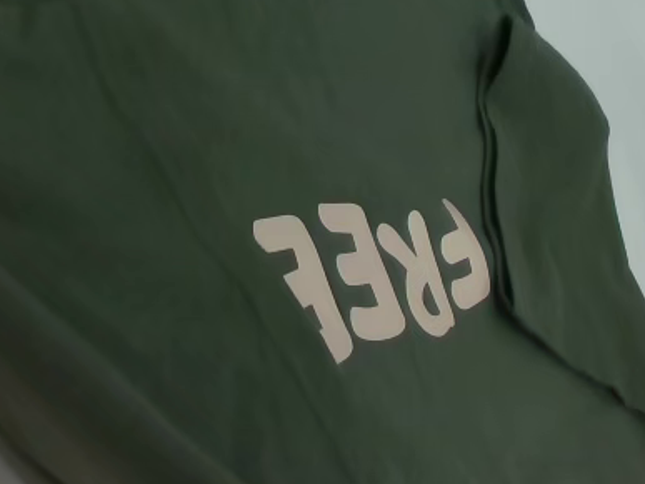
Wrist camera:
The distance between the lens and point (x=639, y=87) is 77.8 cm.
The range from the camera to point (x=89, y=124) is 29.1 cm.
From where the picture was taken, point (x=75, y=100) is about 29.0 cm away.
